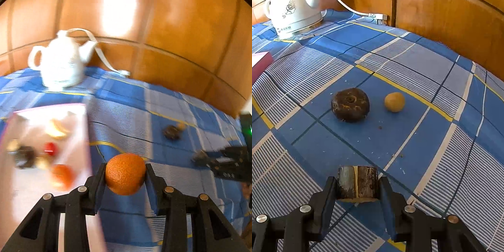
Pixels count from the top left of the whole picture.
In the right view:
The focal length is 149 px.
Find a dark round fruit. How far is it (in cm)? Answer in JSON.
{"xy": [350, 104], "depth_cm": 15.3}
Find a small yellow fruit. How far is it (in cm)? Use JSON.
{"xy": [394, 102], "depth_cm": 16.3}
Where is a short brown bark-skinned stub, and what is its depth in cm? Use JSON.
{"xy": [357, 182], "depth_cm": 10.6}
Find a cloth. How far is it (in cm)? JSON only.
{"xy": [433, 141], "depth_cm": 15.4}
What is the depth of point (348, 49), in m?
0.240
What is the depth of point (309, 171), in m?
0.144
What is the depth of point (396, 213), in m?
0.076
